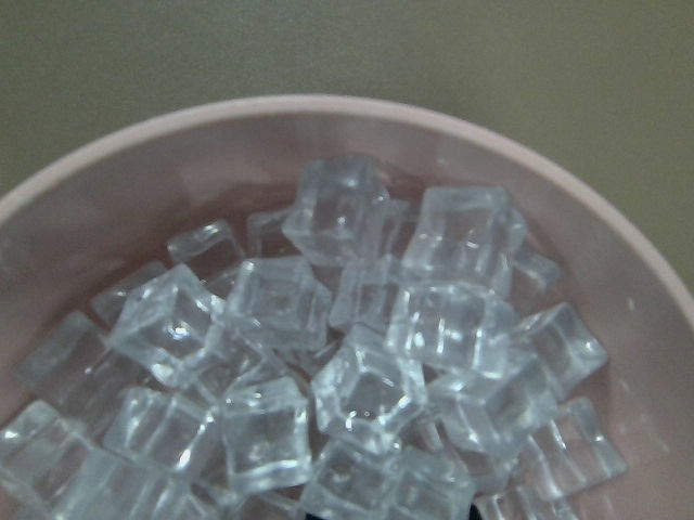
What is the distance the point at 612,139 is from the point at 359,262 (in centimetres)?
13.2

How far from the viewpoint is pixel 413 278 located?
146 millimetres

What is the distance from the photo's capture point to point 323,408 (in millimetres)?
145

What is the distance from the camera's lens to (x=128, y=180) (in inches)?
4.37

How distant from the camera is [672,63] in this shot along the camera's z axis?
0.677ft

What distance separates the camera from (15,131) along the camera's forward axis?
0.191 metres

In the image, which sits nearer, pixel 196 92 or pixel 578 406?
pixel 578 406

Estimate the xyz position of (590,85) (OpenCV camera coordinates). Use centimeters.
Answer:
(9.9, -7.1, 20.5)

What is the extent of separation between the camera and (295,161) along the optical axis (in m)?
0.128

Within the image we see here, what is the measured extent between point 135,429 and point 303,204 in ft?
0.262

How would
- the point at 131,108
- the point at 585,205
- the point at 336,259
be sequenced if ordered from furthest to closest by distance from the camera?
the point at 131,108, the point at 336,259, the point at 585,205

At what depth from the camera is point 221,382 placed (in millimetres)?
150

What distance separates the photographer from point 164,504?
0.140 metres

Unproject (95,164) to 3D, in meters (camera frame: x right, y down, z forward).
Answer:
(-0.050, -0.019, 0.099)

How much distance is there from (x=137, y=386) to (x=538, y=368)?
12.1cm

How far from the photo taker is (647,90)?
0.678 feet

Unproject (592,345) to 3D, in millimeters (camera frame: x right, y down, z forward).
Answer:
(71, 25, 145)

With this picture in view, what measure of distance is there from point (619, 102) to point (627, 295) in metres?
0.120

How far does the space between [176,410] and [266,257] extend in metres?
0.052

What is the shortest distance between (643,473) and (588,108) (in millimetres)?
139

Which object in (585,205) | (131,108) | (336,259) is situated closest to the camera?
(585,205)

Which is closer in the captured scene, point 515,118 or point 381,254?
point 381,254

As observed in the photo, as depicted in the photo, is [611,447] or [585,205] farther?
[611,447]
